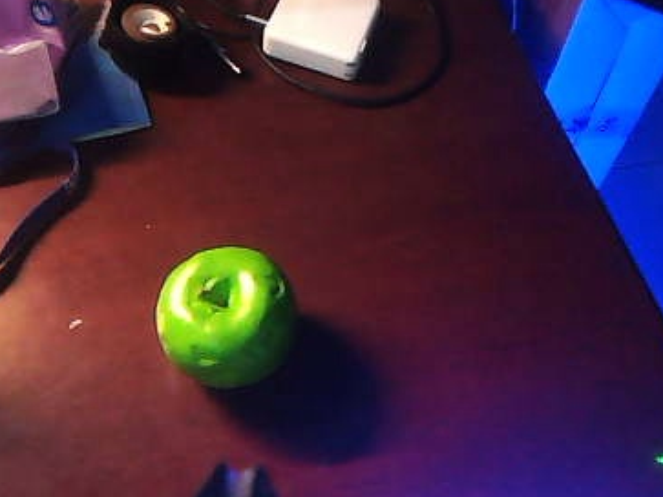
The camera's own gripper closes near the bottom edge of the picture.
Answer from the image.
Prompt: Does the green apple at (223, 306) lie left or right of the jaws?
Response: left

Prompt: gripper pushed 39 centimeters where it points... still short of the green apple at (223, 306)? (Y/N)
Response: N

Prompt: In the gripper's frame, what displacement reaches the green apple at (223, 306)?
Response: left 4.8 centimeters; down 22.6 centimeters; forward 30.2 centimeters

